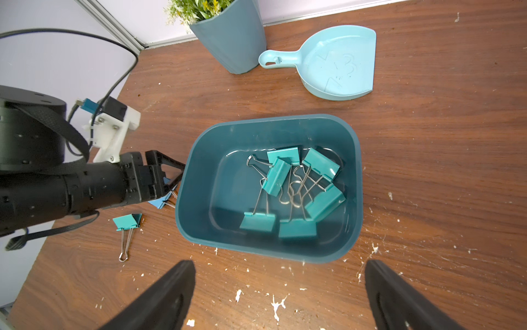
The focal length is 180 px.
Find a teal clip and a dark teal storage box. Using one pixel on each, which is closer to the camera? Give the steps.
Teal clip: at (126, 221), depth ≈ 36.3 cm
Dark teal storage box: at (273, 121), depth ≈ 26.2 cm
Depths: 26.2 < 36.3
Closer to the camera: dark teal storage box
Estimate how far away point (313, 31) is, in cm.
39.9
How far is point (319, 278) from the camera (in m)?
0.241
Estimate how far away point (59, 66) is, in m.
0.491
